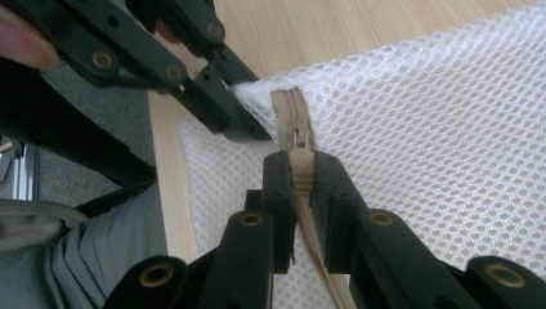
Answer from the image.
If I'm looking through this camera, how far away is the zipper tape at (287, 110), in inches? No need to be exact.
4 inches

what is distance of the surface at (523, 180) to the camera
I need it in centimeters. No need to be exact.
12 centimeters

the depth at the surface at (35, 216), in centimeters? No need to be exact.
30 centimeters

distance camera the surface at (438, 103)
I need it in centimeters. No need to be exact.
13 centimeters

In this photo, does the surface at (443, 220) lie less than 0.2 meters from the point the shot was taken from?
yes

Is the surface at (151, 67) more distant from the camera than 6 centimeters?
yes

